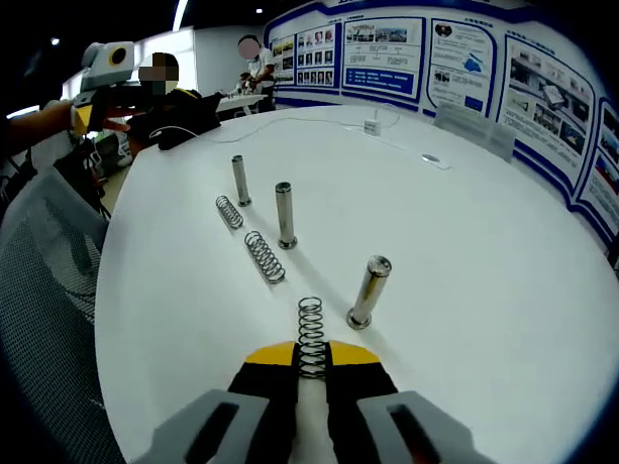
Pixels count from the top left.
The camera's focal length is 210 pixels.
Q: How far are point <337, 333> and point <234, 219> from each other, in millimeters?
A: roughly 151 mm
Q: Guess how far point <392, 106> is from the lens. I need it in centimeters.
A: roughly 201.4 cm
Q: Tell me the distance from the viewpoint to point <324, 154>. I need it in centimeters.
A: roughly 35.9 cm
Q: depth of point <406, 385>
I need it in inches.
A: roughly 3.7 in
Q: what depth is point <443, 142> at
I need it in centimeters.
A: roughly 54.6 cm
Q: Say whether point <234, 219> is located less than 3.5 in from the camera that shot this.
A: no
